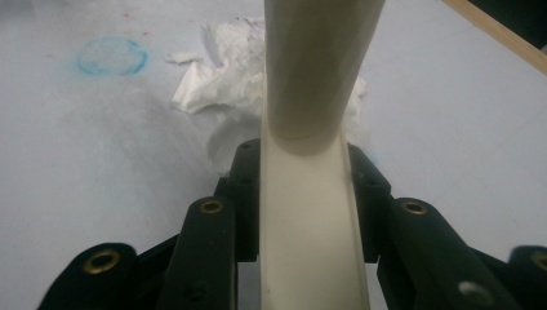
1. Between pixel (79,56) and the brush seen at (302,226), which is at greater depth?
pixel (79,56)
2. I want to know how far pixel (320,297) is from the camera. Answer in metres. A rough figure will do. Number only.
0.07
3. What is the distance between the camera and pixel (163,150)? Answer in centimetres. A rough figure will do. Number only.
18
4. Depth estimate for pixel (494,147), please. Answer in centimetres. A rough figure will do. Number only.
23
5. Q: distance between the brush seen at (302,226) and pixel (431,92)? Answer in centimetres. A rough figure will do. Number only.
24
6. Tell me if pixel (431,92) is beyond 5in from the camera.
Yes
